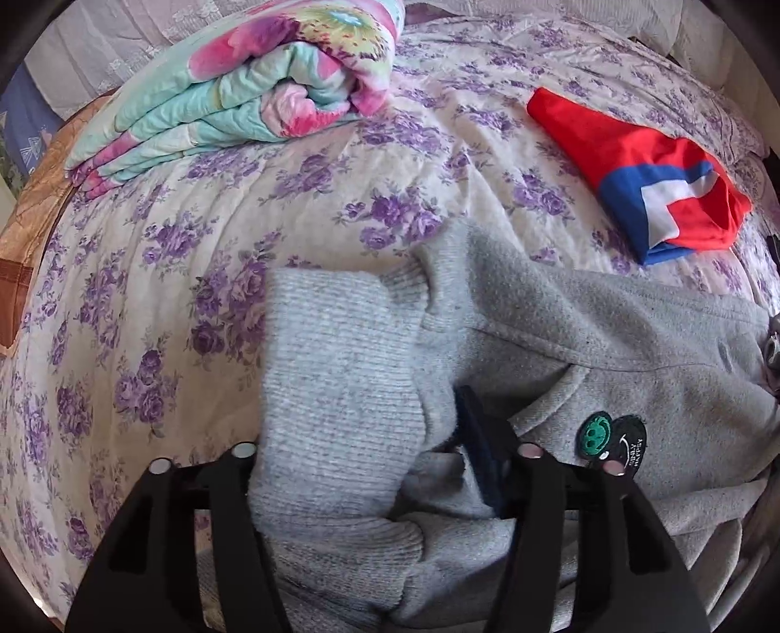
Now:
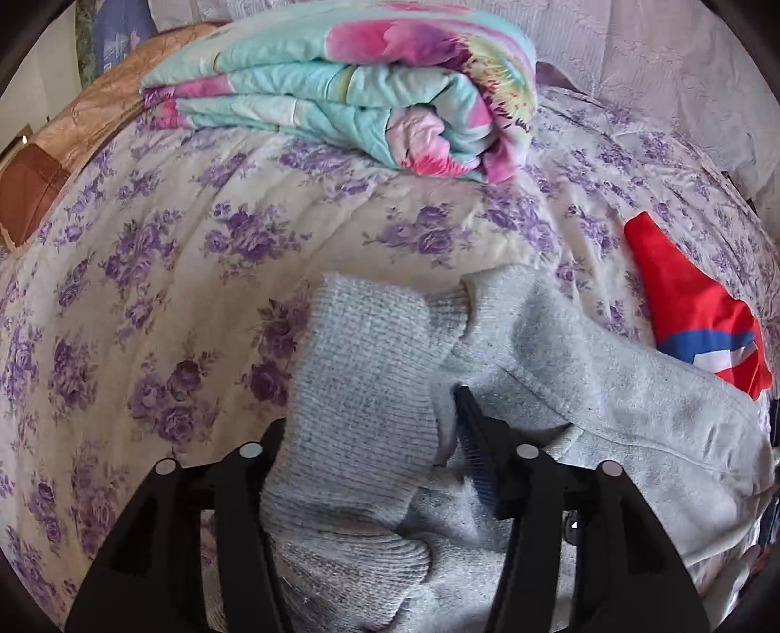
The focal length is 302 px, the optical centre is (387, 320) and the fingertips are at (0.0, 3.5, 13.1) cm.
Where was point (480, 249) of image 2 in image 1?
[357, 167]
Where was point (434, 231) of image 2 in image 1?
[315, 171]
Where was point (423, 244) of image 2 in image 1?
[306, 184]
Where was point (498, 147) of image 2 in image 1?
[359, 84]
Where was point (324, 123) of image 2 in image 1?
[214, 132]
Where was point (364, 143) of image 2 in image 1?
[248, 132]
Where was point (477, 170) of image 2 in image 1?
[351, 111]
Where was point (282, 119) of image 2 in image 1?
[182, 145]
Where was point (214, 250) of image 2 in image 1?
[151, 261]
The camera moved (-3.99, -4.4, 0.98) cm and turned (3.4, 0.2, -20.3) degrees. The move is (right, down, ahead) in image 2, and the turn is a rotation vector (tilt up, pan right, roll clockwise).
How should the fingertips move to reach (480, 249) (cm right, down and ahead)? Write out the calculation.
In image 1: (357, 167)
Lens distortion: small
With the camera's turn undone = (357, 167) rotated by (-3.4, -0.2, 20.3) degrees = (407, 188)
Disparity in x = 407 - 480 = -73 px
Pixels from centre = 407 - 387 = 20 px
Depth = (focal length * move right - pixels from centre * move ahead) / disparity = (302 * (-3.99) - 20 * 0.98) / (-73) = (-1204.98 - 19.6) / (-73) = -1224.58 / (-73) = 16.8 cm
Right of the camera ~ 5.4 cm
Down from the camera ~ -4.1 cm
From the fingertips = (right, down, depth) - fingertips = (5.4, -4.1, 16.8) - (0.0, 3.5, 13.1) = (5.4, -7.6, 3.7) cm
Between the fingers? no
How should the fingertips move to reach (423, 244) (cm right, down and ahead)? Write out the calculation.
In image 1: (306, 184)
Lens distortion: large, but it has little effect on this depth
With the camera's turn undone = (306, 184) rotated by (-3.4, -0.2, 20.3) degrees = (355, 186)
Disparity in x = 355 - 423 = -68 px
Pixels from centre = 355 - 387 = -32 px
Depth = (focal length * move right - pixels from centre * move ahead) / disparity = (302 * (-3.99) - (-32) * 0.98) / (-68) = (-1204.98 - (-31.36)) / (-68) = -1173.62 / (-68) = 17.3 cm
Right of the camera = (x - centre x) * depth / focal length = (423 - 387) * 17.3 / 302 = 2.1 cm
Down from the camera = (y - centre y) * depth / focal length = (244 - 320) * 17.3 / 302 = -4.4 cm
From the fingertips = (right, down, depth) - fingertips = (2.1, -4.4, 17.3) - (0.0, 3.5, 13.1) = (2.1, -7.9, 4.2) cm
Between the fingers? no
